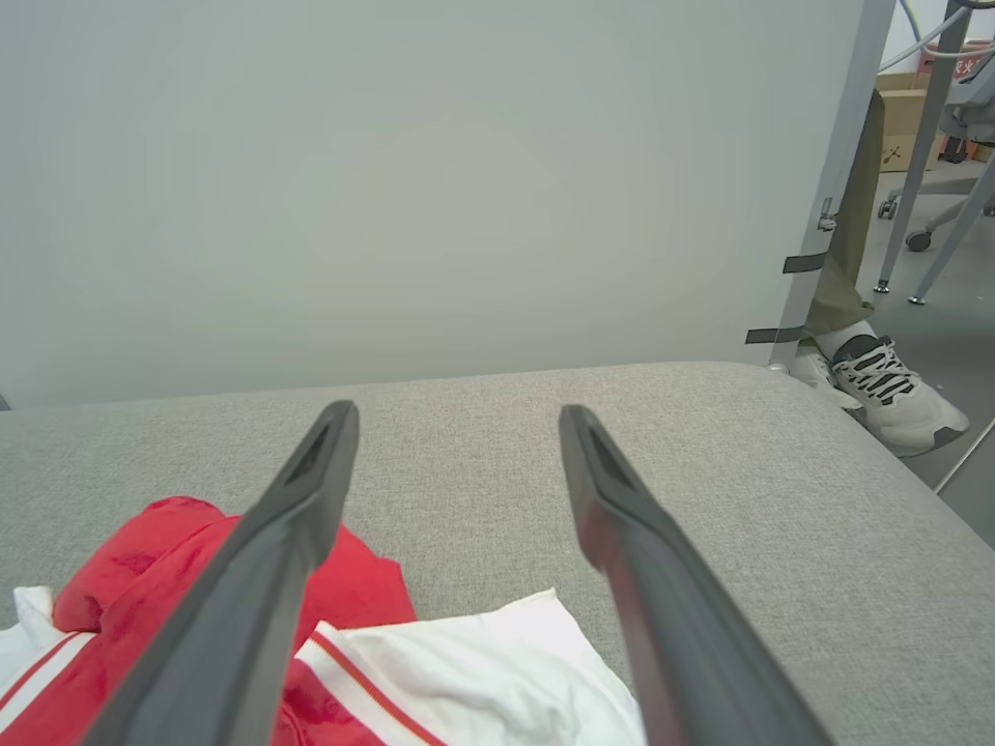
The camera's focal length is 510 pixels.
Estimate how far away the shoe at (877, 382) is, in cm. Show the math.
Actual size ≈ 19.3 cm
Opposite edges: (843, 347), (939, 446)
Size in pixels = √((939 − 843)² + (446 − 347)²) = 138 px
Depth = focal length × actual size ÷ size in pixels = 510 × 19.3 ÷ 138 = 71.3 cm
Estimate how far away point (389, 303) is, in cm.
64.7
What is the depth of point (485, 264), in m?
0.608
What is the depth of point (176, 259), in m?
0.643
